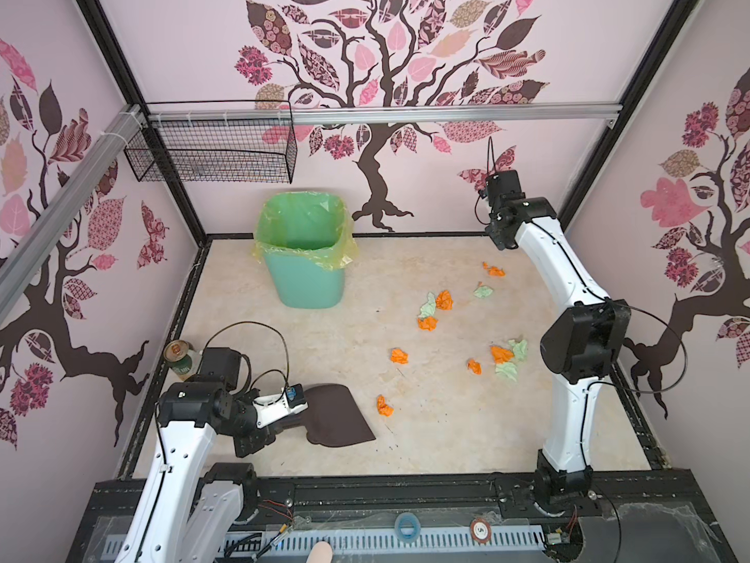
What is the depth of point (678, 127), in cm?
78.4
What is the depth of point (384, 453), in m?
0.82
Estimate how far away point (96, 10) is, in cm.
74.4
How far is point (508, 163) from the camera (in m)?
1.10
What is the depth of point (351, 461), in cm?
81.0
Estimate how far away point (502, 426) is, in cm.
85.7
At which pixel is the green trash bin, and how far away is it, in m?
(305, 238), 1.029 m
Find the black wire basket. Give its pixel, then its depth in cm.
(264, 151), 81.9 cm
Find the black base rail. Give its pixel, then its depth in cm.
(673, 517), 73.8 cm
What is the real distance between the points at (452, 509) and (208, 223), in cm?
108.7
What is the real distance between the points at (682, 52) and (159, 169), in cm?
128.2
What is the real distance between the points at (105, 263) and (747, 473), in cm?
130.3
